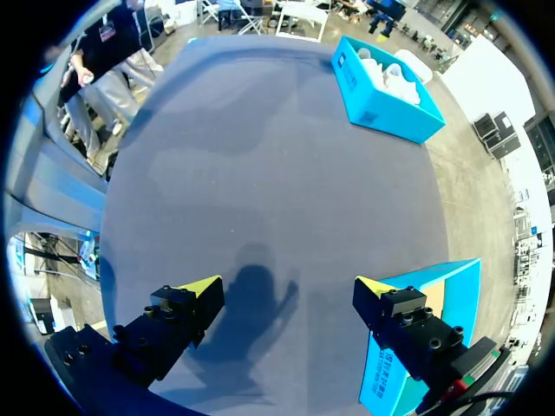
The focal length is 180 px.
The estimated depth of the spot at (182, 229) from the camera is 0.31 m.
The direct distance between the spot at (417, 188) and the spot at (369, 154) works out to 0.18 m.
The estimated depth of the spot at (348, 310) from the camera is 0.32 m.
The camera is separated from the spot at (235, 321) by 0.29 m.
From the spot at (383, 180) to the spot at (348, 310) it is 0.32 m.
